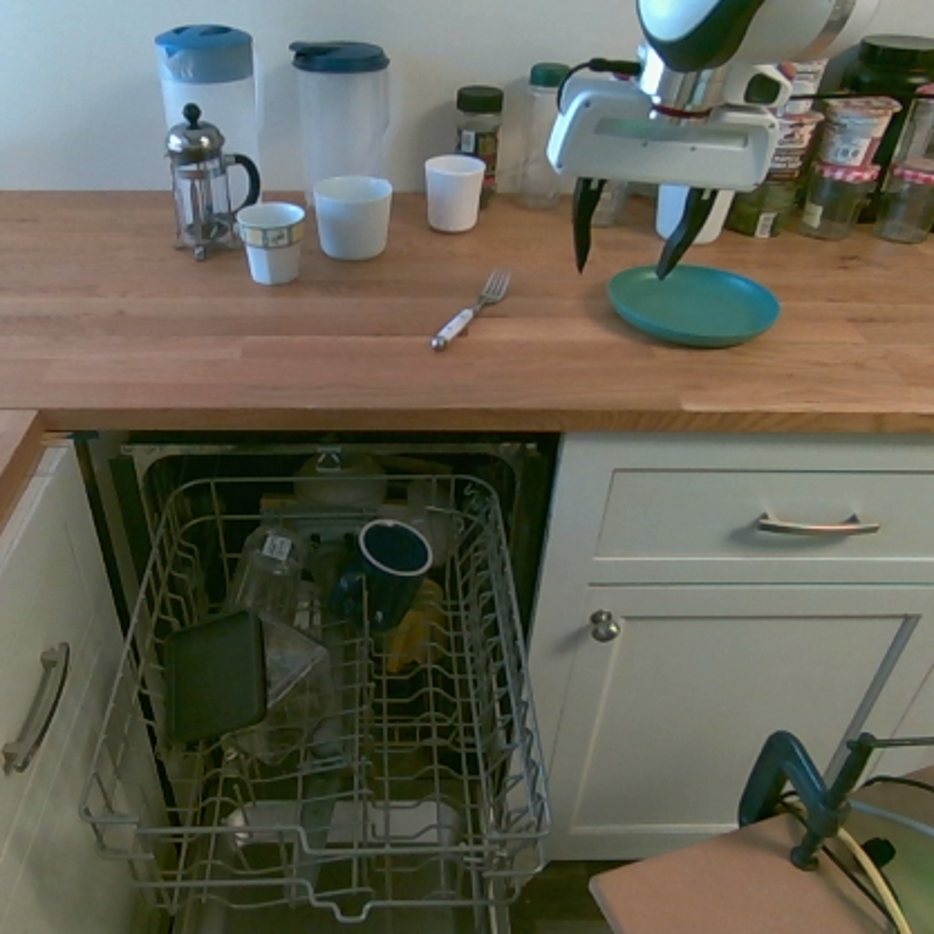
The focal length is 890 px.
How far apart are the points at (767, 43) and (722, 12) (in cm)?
5.7
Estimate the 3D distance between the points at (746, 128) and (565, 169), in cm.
15.9
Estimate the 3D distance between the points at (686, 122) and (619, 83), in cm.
6.9
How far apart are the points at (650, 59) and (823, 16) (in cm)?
15.0
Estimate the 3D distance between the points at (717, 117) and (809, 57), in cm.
11.8
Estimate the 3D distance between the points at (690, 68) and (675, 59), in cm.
1.3
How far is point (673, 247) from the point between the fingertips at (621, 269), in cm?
5.2
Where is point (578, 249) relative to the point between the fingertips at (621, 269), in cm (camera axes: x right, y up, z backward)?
-4.8, 1.4, 2.2
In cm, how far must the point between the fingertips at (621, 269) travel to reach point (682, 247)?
5.9
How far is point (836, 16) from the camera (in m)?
0.62
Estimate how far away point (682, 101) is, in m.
0.74
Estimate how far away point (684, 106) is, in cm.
75.4
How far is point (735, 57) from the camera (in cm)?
62.0
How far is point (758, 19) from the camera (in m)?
0.59
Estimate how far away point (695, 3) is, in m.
0.59
